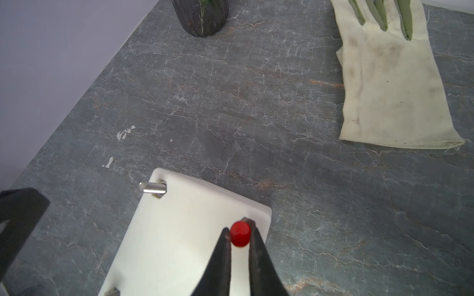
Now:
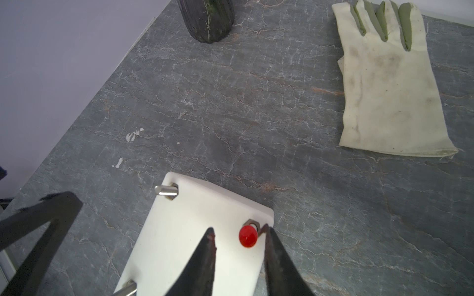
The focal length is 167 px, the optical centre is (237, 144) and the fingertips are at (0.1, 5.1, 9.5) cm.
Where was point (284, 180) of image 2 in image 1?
[282, 177]
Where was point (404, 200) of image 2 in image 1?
[409, 195]
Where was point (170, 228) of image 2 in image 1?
[158, 228]
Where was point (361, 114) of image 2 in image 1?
[361, 106]
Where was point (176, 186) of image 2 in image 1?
[164, 183]
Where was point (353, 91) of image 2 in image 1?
[353, 83]
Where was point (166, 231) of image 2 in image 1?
[153, 232]
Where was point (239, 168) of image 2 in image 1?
[235, 165]
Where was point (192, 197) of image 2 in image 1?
[183, 195]
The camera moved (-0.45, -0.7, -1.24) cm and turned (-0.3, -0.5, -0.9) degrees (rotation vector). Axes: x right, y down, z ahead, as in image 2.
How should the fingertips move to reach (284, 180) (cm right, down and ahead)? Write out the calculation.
In image 1: (282, 177)
Lens distortion: small
With the camera's turn undone = (282, 177) rotated by (0.3, 0.5, 0.9) degrees = (283, 177)
Parallax in y = 177 − 180 = -3 px, too small to triangulate
Depth ≈ 24.2 cm
Right of the camera ≈ 6.8 cm
Down from the camera ≈ 4.9 cm
From the fingertips = (right, down, depth) − fingertips = (6.8, 4.9, 24.2) − (0.1, 5.1, 9.5) = (6.7, -0.2, 14.7) cm
Between the fingers? no
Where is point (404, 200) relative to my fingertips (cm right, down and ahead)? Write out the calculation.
In image 1: (409, 195)
Lens distortion: small
With the camera's turn undone = (409, 195) rotated by (0.3, 0.5, 0.9) degrees = (411, 197)
Parallax in x = 411 − 404 = 7 px, too small to triangulate
Depth ≈ 20.7 cm
Right of the camera ≈ 20.8 cm
Down from the camera ≈ 6.7 cm
From the fingertips = (right, down, depth) − fingertips = (20.8, 6.7, 20.7) − (0.1, 5.1, 9.5) = (20.7, 1.6, 11.2) cm
Between the fingers? no
